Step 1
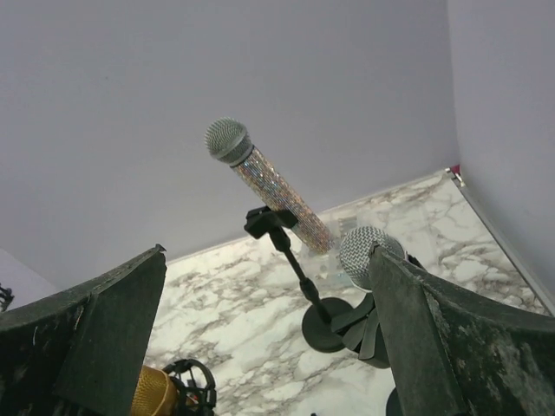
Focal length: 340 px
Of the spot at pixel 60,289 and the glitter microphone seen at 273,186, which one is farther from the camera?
spot at pixel 60,289
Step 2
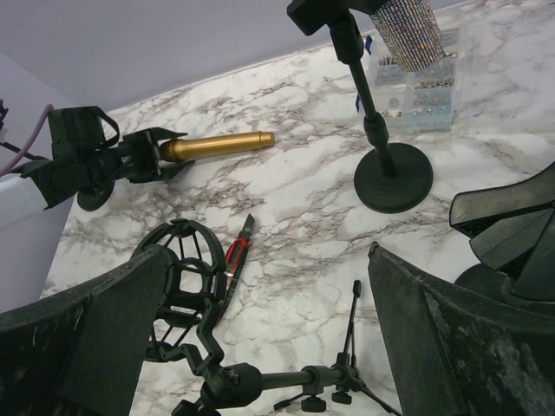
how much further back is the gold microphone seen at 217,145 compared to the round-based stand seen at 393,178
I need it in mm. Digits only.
160
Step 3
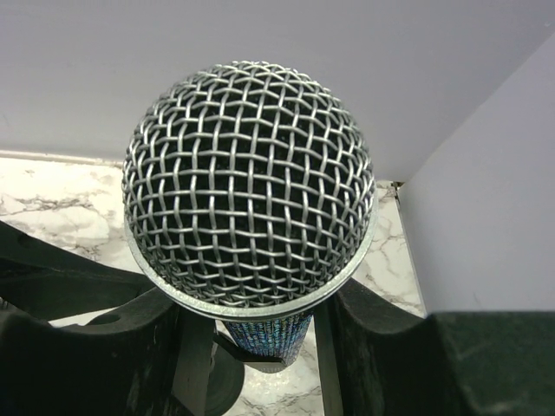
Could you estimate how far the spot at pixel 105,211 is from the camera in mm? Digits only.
512
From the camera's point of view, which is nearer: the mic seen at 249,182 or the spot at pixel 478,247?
mic seen at 249,182
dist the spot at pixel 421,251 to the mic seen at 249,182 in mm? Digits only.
604
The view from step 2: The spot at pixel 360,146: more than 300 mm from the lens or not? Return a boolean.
true
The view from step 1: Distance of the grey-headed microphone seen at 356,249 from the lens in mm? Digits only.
252
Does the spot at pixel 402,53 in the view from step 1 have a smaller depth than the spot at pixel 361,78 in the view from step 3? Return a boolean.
false
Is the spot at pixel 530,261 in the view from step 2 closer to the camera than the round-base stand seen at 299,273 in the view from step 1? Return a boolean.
true
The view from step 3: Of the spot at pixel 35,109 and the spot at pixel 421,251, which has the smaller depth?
spot at pixel 35,109
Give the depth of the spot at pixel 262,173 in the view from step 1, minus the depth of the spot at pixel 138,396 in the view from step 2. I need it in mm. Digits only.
-144
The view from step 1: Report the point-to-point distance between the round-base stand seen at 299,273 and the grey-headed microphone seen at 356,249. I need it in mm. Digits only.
300
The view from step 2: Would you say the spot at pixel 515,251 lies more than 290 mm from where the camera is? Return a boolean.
false
